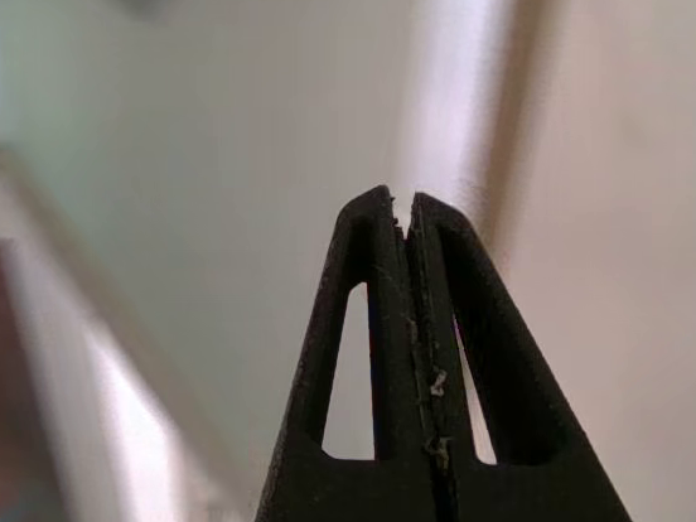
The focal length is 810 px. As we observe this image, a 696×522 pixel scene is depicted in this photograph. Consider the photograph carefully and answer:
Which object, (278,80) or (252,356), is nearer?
(278,80)

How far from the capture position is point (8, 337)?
0.86m

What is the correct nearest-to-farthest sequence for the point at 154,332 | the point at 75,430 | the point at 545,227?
the point at 545,227, the point at 154,332, the point at 75,430

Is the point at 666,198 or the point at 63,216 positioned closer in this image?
the point at 666,198

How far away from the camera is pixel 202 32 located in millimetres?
436

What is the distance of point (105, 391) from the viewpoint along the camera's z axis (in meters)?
1.00

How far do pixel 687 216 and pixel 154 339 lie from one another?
0.38m

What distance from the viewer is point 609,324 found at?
0.52m

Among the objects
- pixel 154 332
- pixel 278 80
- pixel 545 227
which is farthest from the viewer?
pixel 154 332

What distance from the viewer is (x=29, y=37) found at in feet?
1.97

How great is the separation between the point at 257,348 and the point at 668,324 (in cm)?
24.5

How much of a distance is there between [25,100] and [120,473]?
59.3 cm

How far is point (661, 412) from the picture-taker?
1.693ft

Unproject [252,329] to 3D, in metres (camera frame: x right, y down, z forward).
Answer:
(-0.059, 0.042, 0.506)

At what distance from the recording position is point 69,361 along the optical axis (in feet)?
3.06

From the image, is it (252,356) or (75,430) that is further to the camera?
(75,430)

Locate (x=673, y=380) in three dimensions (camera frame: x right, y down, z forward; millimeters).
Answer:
(197, 72, 500)

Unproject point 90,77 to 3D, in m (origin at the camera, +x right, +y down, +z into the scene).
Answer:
(-0.176, -0.126, 0.553)

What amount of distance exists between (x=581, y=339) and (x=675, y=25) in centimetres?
21.1

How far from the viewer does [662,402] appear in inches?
20.14

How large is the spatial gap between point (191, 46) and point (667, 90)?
0.835 feet

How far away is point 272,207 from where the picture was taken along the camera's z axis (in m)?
0.45

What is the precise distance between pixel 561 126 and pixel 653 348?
146 mm
